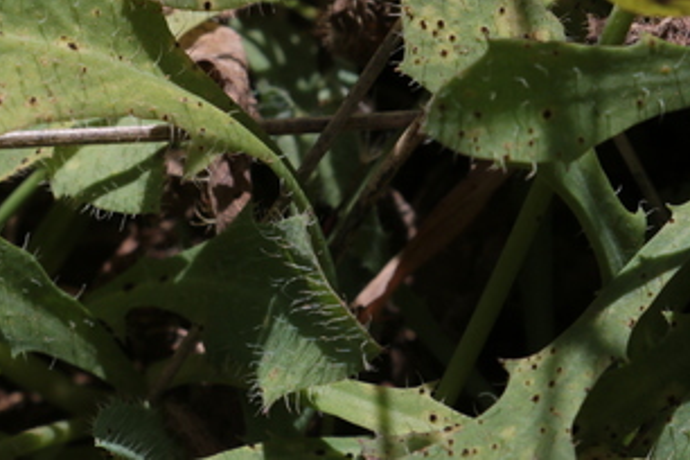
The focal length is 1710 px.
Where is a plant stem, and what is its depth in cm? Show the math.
Pixel: (497, 292)
Endpoints: (445, 402), (546, 179)
Span in pixels = sqrt((546 - 445)**2 + (402 - 179)**2) = 245 px
Real span ~ 2.8 cm
Depth = focal length * real span / span in pixels = 1710 * 2.8 / 245 = 19.5 cm
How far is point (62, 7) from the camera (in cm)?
18.8
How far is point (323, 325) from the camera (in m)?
0.18
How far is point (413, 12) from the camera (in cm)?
17.9
